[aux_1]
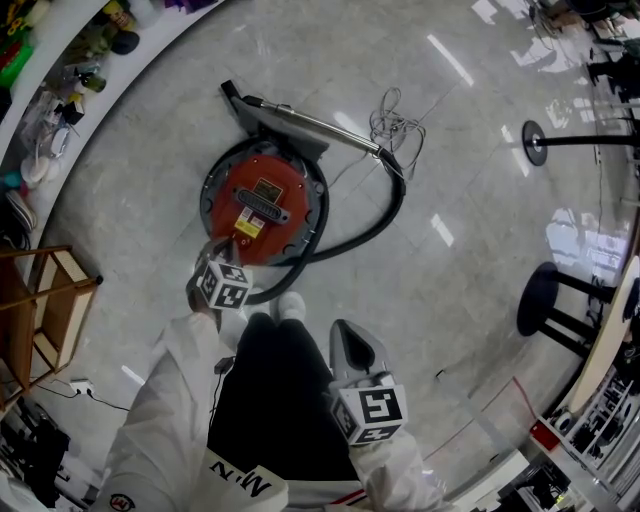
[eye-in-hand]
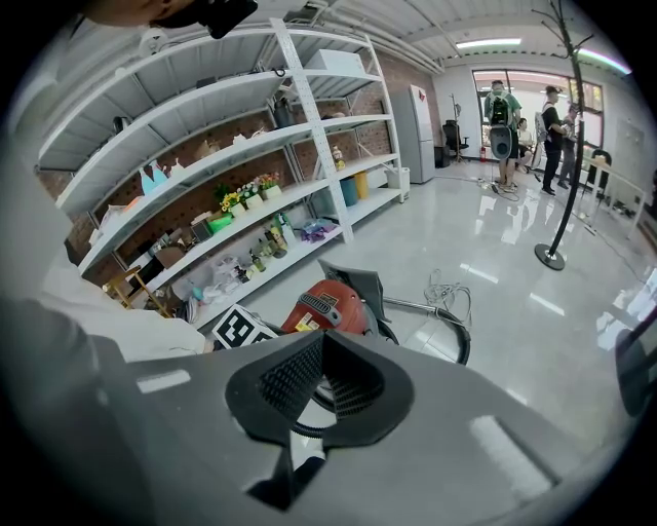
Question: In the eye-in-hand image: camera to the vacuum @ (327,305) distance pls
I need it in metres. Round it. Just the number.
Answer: 0.4

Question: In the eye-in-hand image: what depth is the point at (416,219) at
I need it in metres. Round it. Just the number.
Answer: 1.4

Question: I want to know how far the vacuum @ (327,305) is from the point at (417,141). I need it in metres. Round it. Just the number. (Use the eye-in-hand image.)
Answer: 2.6

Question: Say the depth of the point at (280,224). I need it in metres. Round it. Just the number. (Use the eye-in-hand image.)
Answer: 1.2

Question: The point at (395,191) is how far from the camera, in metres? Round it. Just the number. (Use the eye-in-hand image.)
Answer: 1.6

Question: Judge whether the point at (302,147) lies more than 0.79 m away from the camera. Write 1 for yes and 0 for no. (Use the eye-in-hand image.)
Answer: 1

